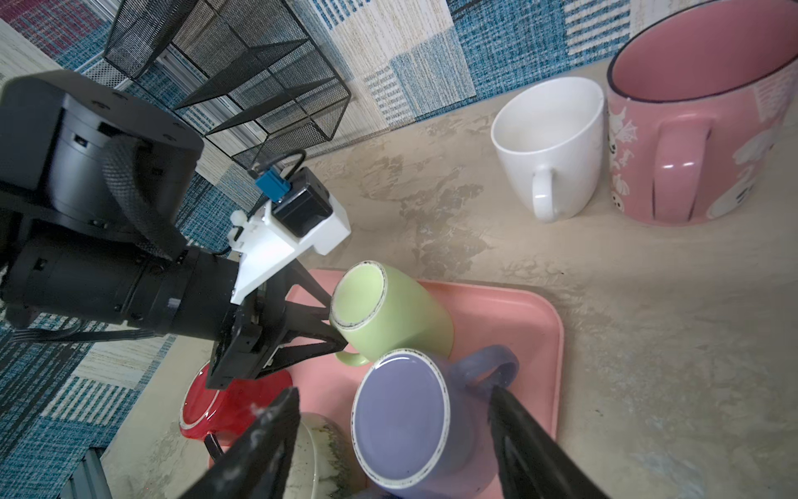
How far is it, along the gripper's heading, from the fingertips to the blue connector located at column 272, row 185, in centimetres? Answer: 10.8
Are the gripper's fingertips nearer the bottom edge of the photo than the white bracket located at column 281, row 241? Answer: yes
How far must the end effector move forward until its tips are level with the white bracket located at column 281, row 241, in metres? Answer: 0.107
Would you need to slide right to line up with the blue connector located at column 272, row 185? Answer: no
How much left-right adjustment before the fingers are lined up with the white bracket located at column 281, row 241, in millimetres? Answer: left 73
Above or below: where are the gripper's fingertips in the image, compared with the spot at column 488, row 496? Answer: above
